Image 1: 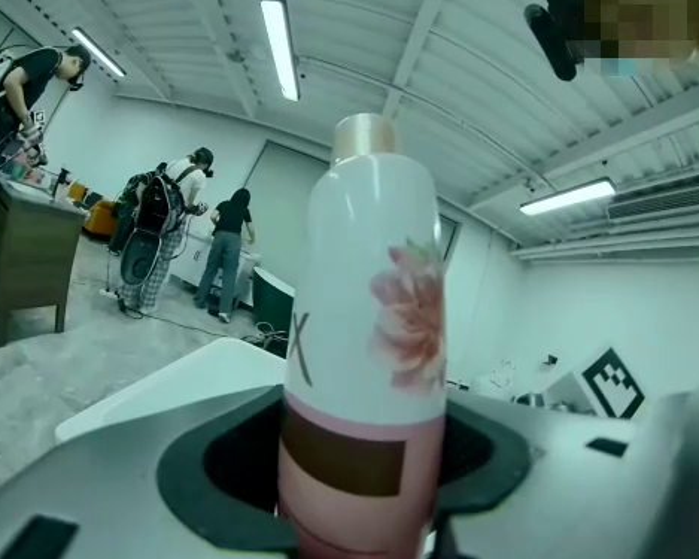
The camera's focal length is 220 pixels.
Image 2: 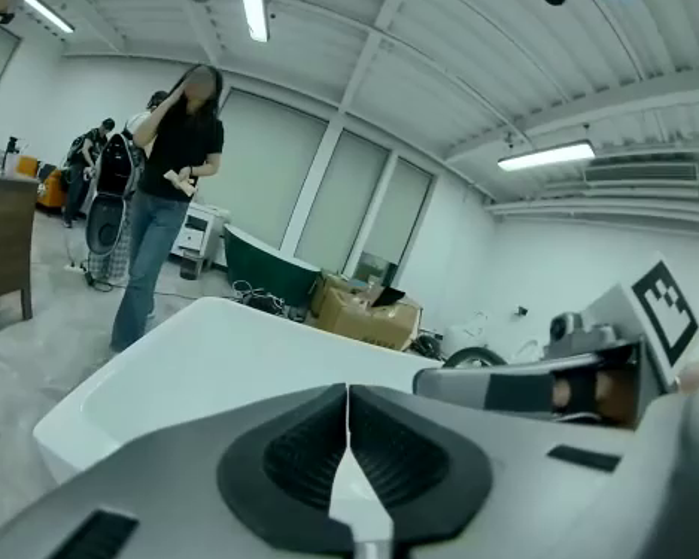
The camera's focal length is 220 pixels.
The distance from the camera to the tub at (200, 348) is 0.66 meters.
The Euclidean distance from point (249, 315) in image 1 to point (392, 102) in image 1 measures 3.19 meters.
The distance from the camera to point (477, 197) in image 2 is 3.69 meters.
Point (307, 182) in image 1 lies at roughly 3.41 meters from the camera.
